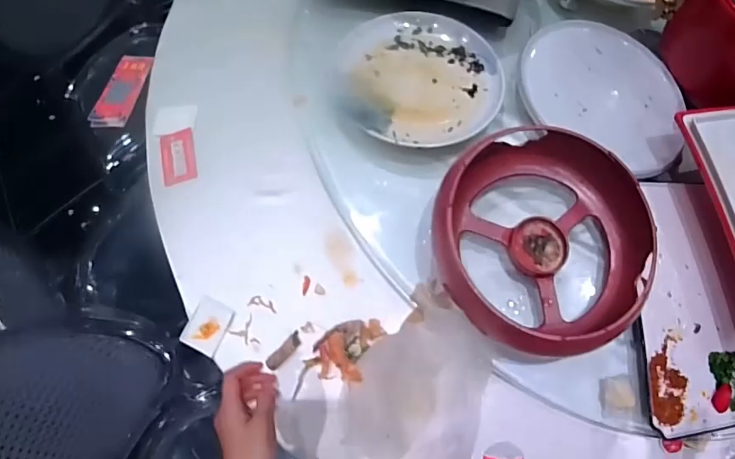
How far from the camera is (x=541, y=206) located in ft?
2.346

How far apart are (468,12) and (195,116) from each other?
1.532 ft

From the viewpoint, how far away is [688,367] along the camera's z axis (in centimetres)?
59.6

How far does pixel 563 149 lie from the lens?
0.667m

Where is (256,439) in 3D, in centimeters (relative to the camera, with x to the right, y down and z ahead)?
(-10.5, 19.5, 45.1)

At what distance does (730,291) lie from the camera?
624mm

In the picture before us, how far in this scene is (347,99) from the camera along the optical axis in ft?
2.494

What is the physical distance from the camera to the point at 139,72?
1.217m

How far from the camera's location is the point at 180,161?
0.764 m

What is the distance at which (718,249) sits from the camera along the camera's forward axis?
25.31 inches

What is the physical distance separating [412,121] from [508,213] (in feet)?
0.602

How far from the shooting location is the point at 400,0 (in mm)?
801

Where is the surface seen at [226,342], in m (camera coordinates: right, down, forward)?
(-0.190, 0.148, 0.666)

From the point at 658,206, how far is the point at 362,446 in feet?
1.769

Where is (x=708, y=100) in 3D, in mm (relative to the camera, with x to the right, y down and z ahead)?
(546, -241, 697)

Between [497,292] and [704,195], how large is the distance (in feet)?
1.213
